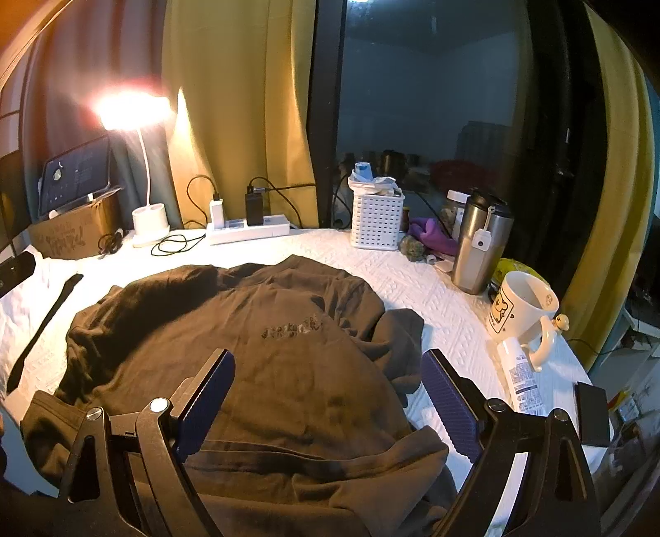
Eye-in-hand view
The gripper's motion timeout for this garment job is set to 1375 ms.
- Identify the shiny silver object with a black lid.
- A travel mug or tumbler.
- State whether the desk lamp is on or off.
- On.
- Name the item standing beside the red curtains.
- The curtains are yellow, not red.
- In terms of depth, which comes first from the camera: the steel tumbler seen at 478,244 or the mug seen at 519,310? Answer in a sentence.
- Measured from the camera, the closer of the steel tumbler seen at 478,244 and the mug seen at 519,310 is the mug.
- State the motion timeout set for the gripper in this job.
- 1375 ms
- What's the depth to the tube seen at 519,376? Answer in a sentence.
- Seen from the camera, the tube seen at 519,376 lies at a depth of 217mm.
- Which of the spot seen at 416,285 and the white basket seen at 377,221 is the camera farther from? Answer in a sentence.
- Of the spot seen at 416,285 and the white basket seen at 377,221, the one farther from the camera is the white basket.
